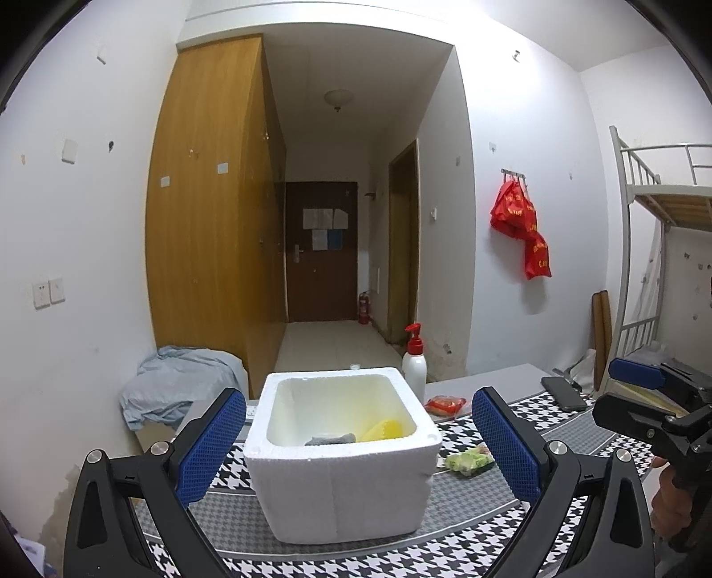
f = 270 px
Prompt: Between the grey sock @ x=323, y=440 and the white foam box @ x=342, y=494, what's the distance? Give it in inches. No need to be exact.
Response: Just about 2 inches.

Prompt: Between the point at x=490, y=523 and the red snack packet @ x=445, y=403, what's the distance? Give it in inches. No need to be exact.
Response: Just about 11 inches.

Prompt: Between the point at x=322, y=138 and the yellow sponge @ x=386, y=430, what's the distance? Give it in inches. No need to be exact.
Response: Just about 150 inches.

